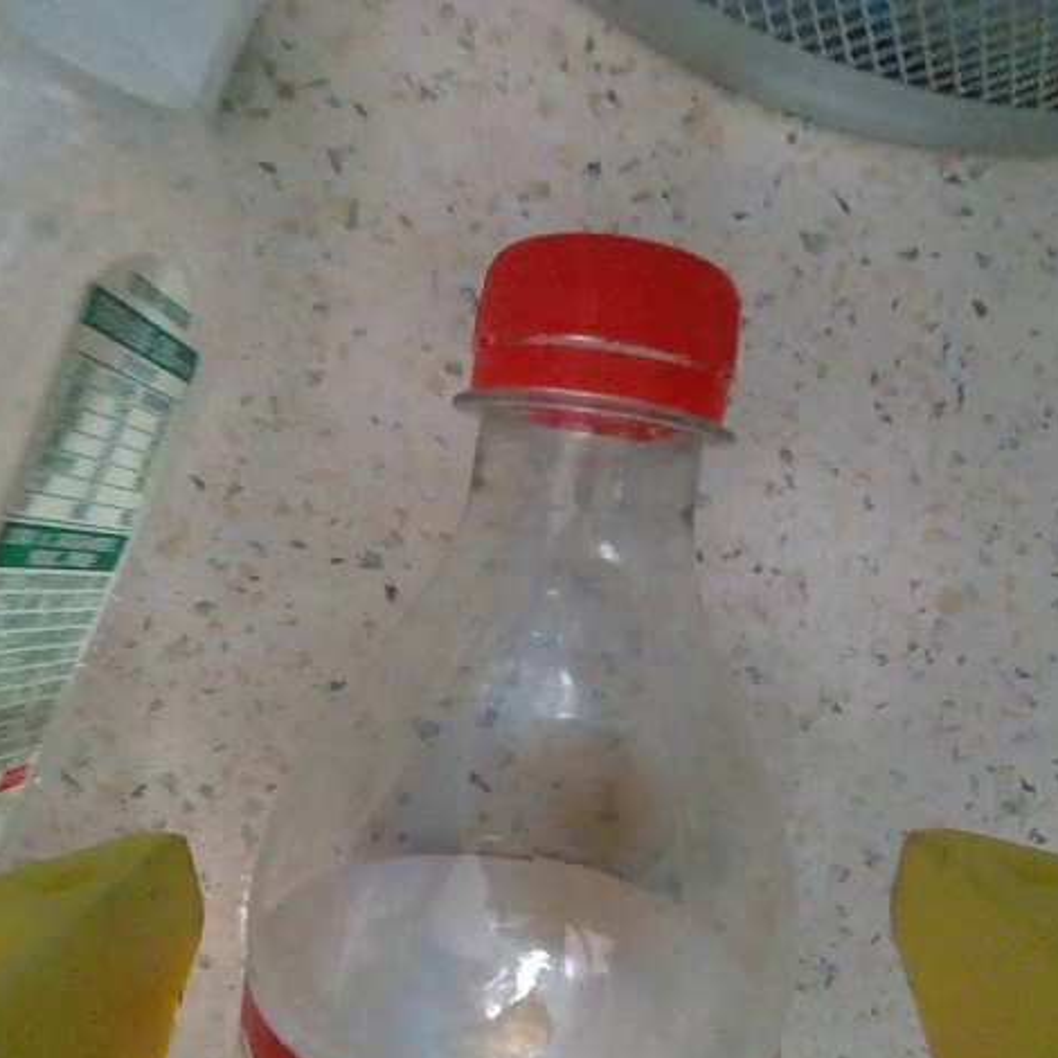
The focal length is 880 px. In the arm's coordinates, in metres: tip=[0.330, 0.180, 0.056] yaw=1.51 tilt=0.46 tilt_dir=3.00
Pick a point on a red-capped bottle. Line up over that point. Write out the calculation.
Red-capped bottle: at (521, 879)
Spot straight below the gripper: (544, 868)
Offset right in the image ≈ -0.003 m
Offset up in the image ≈ -0.001 m
Image right, in the arm's axes = (cos(yaw), sin(yaw)) = (cos(1.51), sin(1.51)) = (0.061, 0.998)
Image up, in the arm's axes = (-sin(yaw), cos(yaw)) = (-0.998, 0.061)
Move = offset right × image right + offset up × image up = -0.003 × (0.061, 0.998) + (-0.001) × (-0.998, 0.061) = (0.001, -0.003) m
New position = tip + move = (0.330, 0.180) + (0.001, -0.003) = (0.331, 0.177) m
Distance to move = √(0.001² + (-0.003)²) = 0.003 m
Already lined up (within 0.02 m)? 0.003 < 0.02, so yes
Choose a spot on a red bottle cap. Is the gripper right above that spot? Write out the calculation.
Red bottle cap: at (586, 314)
Spot straight below the gripper: (544, 868)
Offset right in the image ≈ 0.005 m
Offset up in the image ≈ 0.060 m
Image right, in the arm's axes = (cos(yaw), sin(yaw)) = (cos(1.51), sin(1.51)) = (0.061, 0.998)
Image up, in the arm's axes = (-sin(yaw), cos(yaw)) = (-0.998, 0.061)
Move = offset right × image right + offset up × image up = 0.005 × (0.061, 0.998) + 0.060 × (-0.998, 0.061) = (-0.060, 0.009) m
New position = tip + move = (0.330, 0.180) + (-0.060, 0.009) = (0.270, 0.189) m
Distance to move = √((-0.060)² + 0.009²) = 0.061 m
Lined up (within 0.02 m)? 0.061 ≥ 0.02, so no
